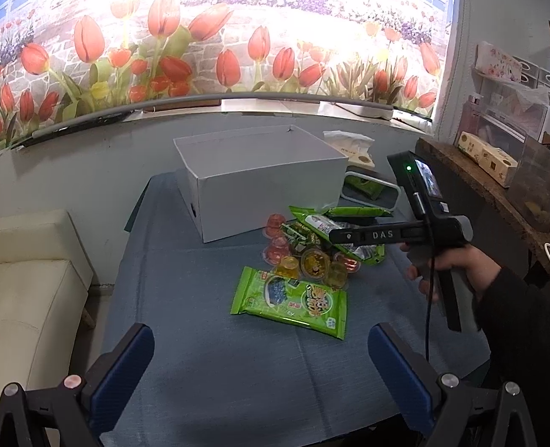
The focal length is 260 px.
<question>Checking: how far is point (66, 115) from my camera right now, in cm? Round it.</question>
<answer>about 47 cm</answer>
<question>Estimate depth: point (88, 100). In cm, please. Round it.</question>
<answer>about 48 cm</answer>
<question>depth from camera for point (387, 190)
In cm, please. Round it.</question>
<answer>about 53 cm</answer>
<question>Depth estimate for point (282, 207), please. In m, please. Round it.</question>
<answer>about 0.46 m</answer>
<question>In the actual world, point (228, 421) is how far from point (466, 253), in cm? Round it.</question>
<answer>about 30 cm</answer>
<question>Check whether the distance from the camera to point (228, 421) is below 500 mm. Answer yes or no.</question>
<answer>yes</answer>
